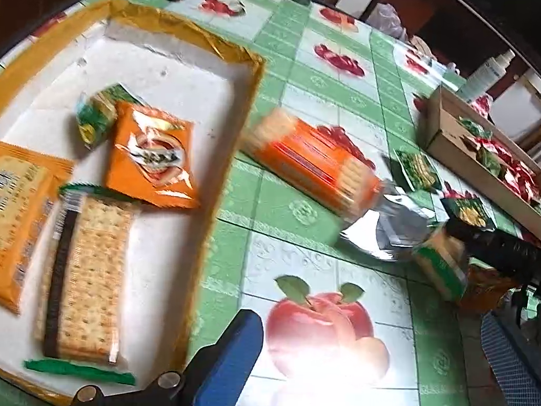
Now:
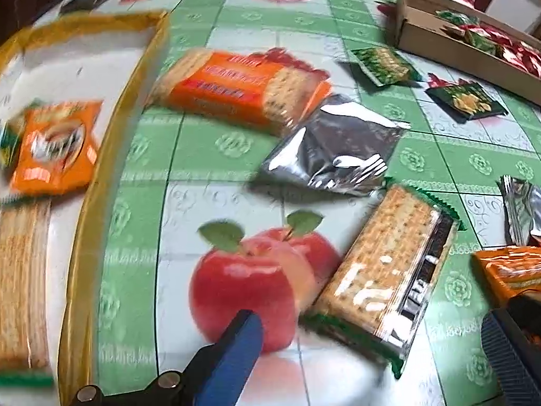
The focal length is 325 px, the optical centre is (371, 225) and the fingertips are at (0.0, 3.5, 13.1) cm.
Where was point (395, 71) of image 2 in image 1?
[425, 178]
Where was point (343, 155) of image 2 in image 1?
[397, 238]
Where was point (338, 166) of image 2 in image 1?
[394, 245]
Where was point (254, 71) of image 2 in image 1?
[330, 153]
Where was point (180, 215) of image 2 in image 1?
[260, 262]
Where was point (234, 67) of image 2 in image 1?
[315, 143]
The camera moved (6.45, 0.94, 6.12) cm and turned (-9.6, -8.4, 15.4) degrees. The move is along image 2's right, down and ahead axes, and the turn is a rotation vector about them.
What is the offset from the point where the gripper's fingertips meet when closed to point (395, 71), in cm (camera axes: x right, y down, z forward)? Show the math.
In image 1: (425, 178)
Lens distortion: large, but it has little effect on this depth
Without the rotation = (425, 178) rotated by (9.6, 8.4, -15.4) degrees = (455, 98)
Parallax in x = 455 - 395 = 60 px
Pixels from centre = 455 - 371 = 84 px
Depth = (focal length * move right - pixels from centre * move ahead) / parallax = (325 * 6.45 - 84 * 6.12) / 60 = (2096.25 - 514.08) / 60 = 1582.17 / 60 = 26.4 cm
Right of the camera ~ 2.2 cm
Down from the camera ~ -13.5 cm
From the fingertips = (right, down, depth) - fingertips = (2.2, -13.5, 26.4) - (0.0, 3.5, 13.1) = (2.2, -17.0, 13.3) cm
Would closing now pinch that exact spot? no
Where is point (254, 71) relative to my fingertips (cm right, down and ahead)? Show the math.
In image 1: (330, 153)
Lens distortion: too large to triangulate
Depth by eye ~ 20.1 cm
Right of the camera ~ -8.3 cm
Down from the camera ~ -10.9 cm
From the fingertips = (right, down, depth) - fingertips = (-8.3, -10.9, 20.1) - (0.0, 3.5, 13.1) = (-8.3, -14.4, 7.0) cm
Would closing now pinch that exact spot? no
